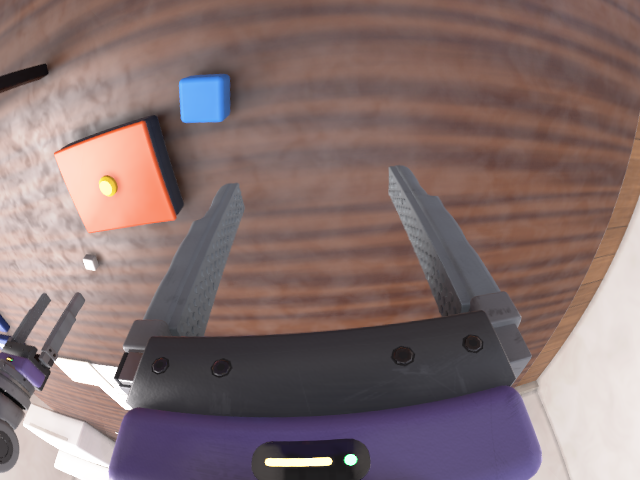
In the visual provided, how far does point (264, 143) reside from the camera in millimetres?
344

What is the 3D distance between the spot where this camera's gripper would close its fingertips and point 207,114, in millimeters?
194

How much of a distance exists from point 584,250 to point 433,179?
40.1 centimetres

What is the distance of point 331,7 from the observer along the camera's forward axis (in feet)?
0.840

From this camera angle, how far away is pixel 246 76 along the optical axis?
0.297 meters

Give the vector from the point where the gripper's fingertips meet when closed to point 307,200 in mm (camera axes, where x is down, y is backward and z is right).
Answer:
(-21, -224, -13)

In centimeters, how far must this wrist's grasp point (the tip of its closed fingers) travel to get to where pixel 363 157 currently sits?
21.1

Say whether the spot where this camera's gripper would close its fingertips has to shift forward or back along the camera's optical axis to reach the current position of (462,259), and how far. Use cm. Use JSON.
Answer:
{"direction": "back", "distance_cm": 7.4}

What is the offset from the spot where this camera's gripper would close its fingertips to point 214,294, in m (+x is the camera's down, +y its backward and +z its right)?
(0.050, 0.052, -0.038)

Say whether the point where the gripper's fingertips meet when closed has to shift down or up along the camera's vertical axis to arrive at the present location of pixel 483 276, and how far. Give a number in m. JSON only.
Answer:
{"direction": "down", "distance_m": 0.040}

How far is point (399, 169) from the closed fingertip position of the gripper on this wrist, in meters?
0.046

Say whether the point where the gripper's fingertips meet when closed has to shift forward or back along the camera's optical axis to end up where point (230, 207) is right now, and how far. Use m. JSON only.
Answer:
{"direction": "back", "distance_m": 0.021}

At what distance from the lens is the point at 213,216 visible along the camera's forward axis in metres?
0.132

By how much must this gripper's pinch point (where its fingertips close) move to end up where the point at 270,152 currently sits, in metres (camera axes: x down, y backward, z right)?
(-0.074, -0.185, -0.055)

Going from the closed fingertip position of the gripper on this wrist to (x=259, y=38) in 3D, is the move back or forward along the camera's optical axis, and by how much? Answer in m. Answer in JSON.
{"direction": "forward", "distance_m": 0.108}

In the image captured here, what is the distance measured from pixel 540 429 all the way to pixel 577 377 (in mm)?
712

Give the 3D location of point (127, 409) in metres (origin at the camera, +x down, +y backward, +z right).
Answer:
(0.589, -0.815, -0.669)

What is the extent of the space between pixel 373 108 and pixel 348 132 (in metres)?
0.040

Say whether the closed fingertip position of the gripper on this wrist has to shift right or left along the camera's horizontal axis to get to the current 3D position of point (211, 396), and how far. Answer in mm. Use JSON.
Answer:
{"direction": "left", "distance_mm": 18}

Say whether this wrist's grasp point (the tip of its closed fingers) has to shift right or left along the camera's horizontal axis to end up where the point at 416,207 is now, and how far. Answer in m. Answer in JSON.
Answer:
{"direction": "right", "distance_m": 0.042}
